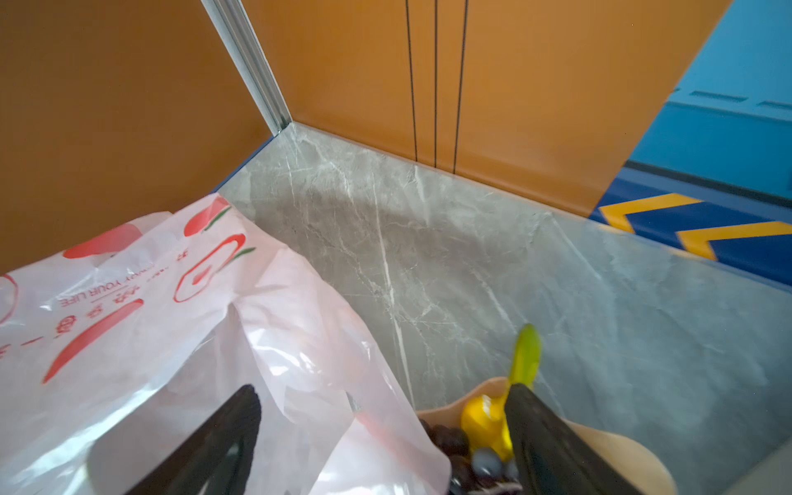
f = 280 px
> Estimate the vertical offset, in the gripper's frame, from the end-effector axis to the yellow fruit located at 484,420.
down 10.8 cm
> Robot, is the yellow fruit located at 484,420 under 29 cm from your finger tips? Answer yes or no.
yes
